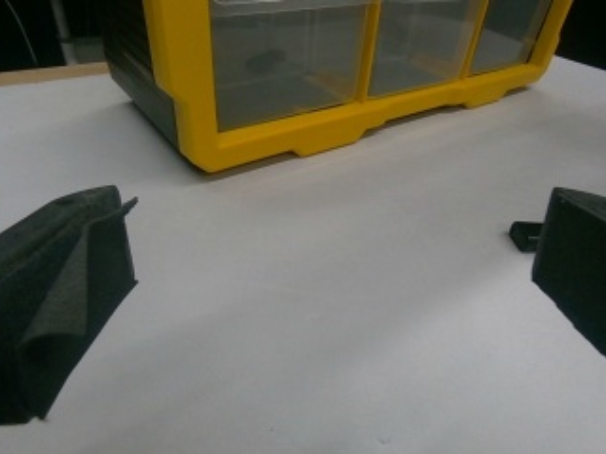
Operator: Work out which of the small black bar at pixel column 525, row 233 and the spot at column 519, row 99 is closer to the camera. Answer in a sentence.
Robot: Between the small black bar at pixel column 525, row 233 and the spot at column 519, row 99, the one that comes first in depth is the small black bar at pixel column 525, row 233.
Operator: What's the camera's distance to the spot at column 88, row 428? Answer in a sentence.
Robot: In camera coordinates, the spot at column 88, row 428 has a depth of 15.9 cm.
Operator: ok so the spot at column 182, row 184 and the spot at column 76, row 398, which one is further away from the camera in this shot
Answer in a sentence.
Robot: Measured from the camera, the farther of the spot at column 182, row 184 and the spot at column 76, row 398 is the spot at column 182, row 184.
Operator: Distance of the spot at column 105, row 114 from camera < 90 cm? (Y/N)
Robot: Y
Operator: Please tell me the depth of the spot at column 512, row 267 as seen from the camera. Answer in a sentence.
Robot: Along the camera's viewing axis, the spot at column 512, row 267 is 23.9 cm out.
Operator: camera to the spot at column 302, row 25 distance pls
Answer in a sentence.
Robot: The depth of the spot at column 302, row 25 is 27.4 cm.
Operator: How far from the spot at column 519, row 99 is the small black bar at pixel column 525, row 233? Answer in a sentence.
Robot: Measured point to point, the small black bar at pixel column 525, row 233 and the spot at column 519, row 99 are 28.2 cm apart.
